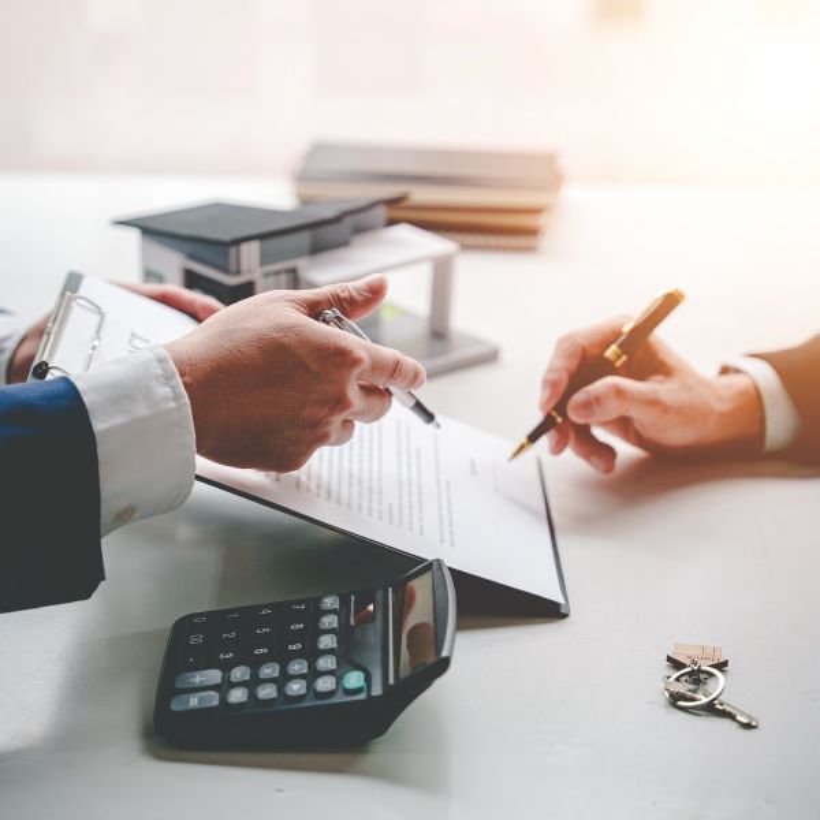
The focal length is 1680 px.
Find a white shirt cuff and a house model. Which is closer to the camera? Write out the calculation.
White shirt cuff: at (140, 436), depth ~ 78.0 cm
House model: at (312, 261), depth ~ 108.5 cm
Compare the depths: 78.0 < 108.5
Answer: white shirt cuff
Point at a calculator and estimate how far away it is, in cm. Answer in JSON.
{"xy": [308, 666], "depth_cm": 74.9}
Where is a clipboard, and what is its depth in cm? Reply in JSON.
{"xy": [462, 500], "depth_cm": 89.1}
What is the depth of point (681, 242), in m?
1.36
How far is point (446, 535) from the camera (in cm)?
85.1
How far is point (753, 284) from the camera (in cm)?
126.3
